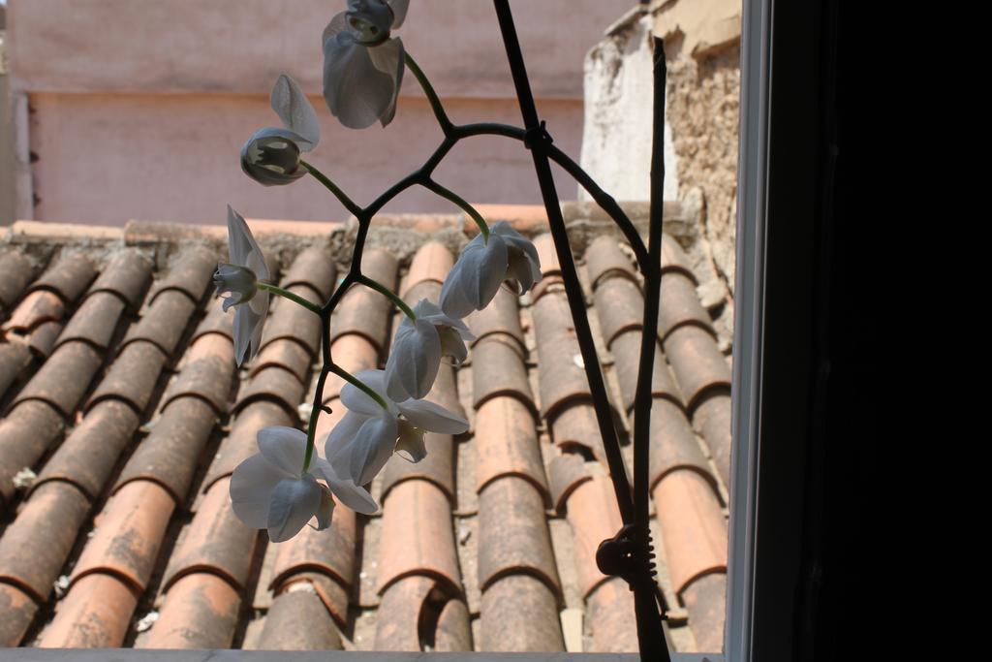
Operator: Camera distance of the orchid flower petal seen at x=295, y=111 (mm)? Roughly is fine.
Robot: ~775 mm.
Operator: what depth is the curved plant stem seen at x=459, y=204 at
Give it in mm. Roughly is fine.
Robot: ~756 mm.
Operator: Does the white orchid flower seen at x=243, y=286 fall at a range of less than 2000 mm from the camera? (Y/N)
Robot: Y.
